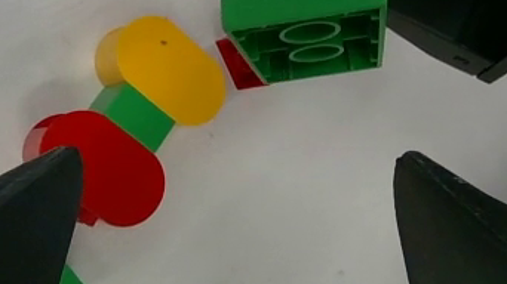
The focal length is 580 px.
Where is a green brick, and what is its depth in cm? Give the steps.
Location: (301, 17)
Endpoints: (225, 32), (386, 4)
Size in pixels = sqrt((386 - 225)**2 + (32 - 4)**2) = 163 px
Real size ~ 3.0 cm
Distance = focal length * real size / size in pixels = 580 * 3.0 / 163 = 10.7 cm
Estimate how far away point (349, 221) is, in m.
0.378
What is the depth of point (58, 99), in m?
0.279
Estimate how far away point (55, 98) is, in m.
0.278
